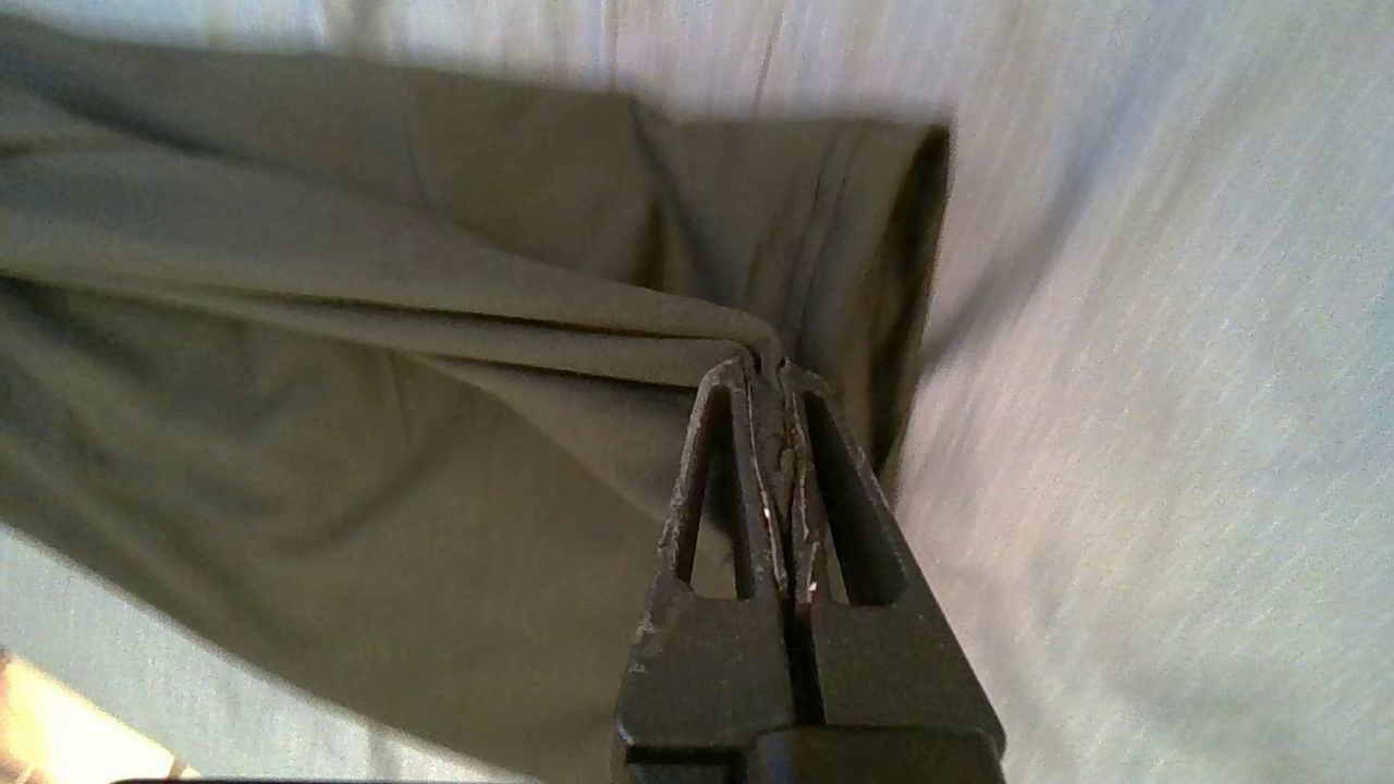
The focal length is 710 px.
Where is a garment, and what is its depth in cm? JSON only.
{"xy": [384, 284], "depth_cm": 18.7}
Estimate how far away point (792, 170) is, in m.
0.166
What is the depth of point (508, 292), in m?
0.179
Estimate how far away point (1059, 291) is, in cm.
16.6
